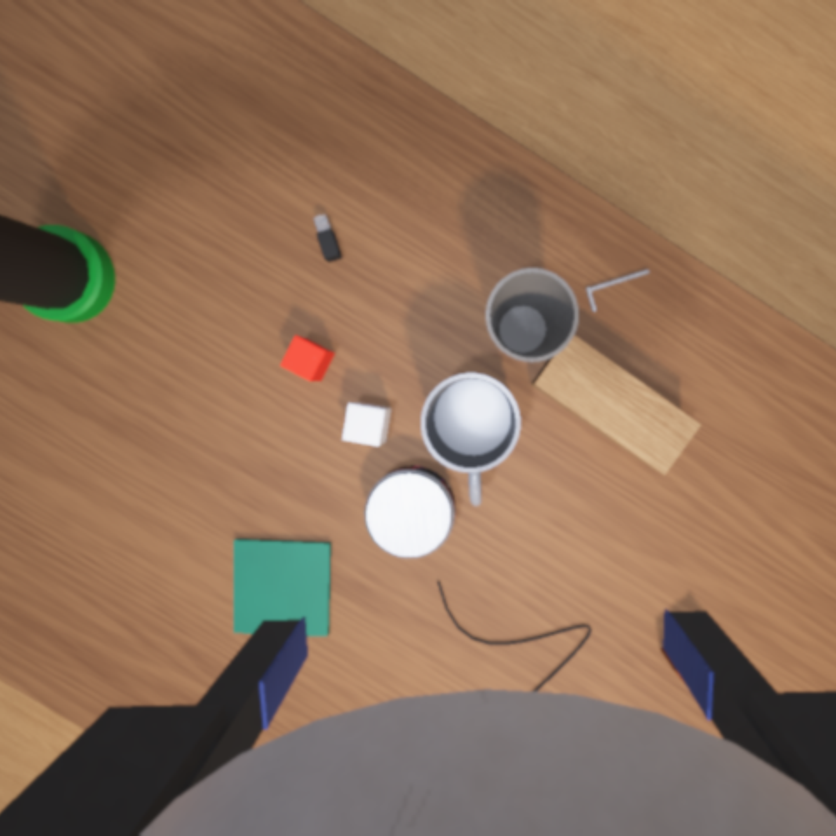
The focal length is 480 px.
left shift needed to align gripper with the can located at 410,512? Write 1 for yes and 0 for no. 1
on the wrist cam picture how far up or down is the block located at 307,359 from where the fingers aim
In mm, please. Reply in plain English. Viewed through the wrist-mounted camera, the block located at 307,359 is displaced vertically from the gripper's boresight by 54 mm up.
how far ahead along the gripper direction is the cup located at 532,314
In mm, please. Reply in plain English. The approach depth from the fingertips to the cup located at 532,314 is about 379 mm.
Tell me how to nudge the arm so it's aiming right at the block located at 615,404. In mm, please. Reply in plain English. Aligning the claw with the block located at 615,404 in the tool frame takes 122 mm right and 14 mm up.
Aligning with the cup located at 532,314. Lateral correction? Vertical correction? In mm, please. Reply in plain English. The end effector points straight at the cup located at 532,314 after shifting 50 mm right and 97 mm up.
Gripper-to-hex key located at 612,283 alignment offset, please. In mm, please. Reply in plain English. Centering the claw on the hex key located at 612,283 means moving it 127 mm right and 127 mm up.
